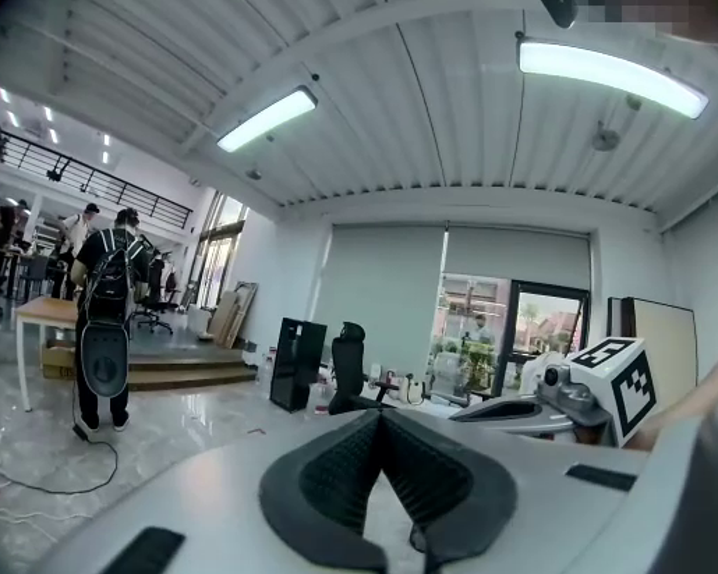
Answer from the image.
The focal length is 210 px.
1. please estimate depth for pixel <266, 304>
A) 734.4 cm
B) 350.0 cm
B
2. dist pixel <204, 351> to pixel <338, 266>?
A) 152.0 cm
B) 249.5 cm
B
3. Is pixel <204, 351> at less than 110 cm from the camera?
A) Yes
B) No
B
